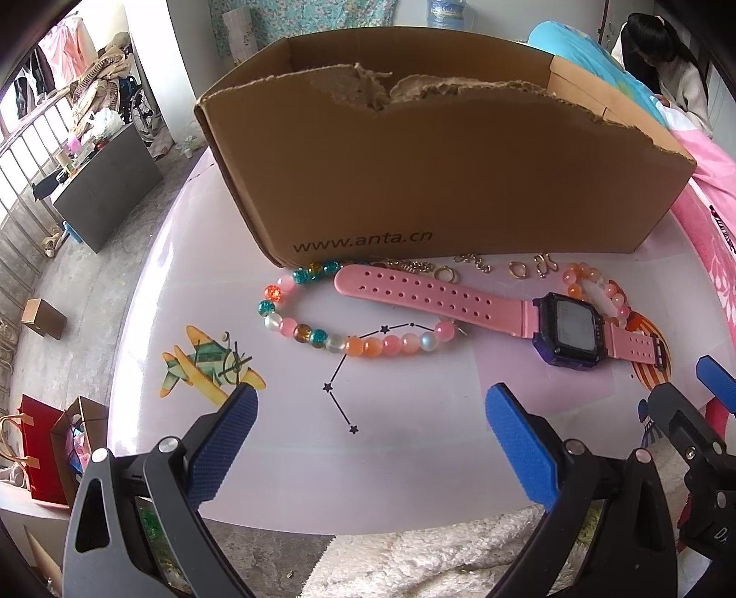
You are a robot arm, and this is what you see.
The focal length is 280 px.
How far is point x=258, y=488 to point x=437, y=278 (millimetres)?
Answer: 152
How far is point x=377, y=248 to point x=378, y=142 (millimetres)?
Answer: 68
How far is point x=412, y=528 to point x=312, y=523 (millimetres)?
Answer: 47
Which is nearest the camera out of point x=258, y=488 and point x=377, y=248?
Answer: point x=258, y=488
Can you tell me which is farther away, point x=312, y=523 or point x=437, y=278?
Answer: point x=437, y=278
